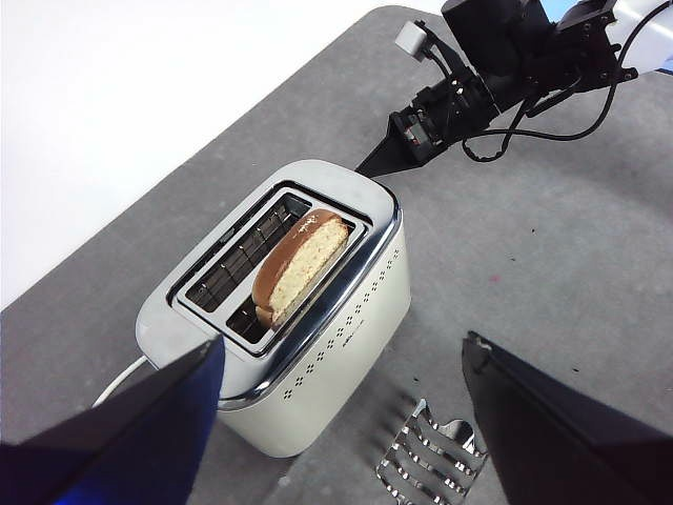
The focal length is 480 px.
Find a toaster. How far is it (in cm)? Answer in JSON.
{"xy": [290, 374], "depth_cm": 37.7}
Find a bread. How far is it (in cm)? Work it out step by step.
Position in the image: (317, 239)
Endpoints: (256, 310), (336, 215)
Size in pixels = sqrt((336 - 256)**2 + (310 - 215)**2) = 124 px
Physical size ~ 10.5 cm
Distance from the camera = focal length * physical size / size in pixels = 480 * 10.5 / 124 = 40.6 cm
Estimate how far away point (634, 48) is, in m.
0.438
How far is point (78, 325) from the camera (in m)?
0.651
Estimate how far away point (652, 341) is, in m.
0.507
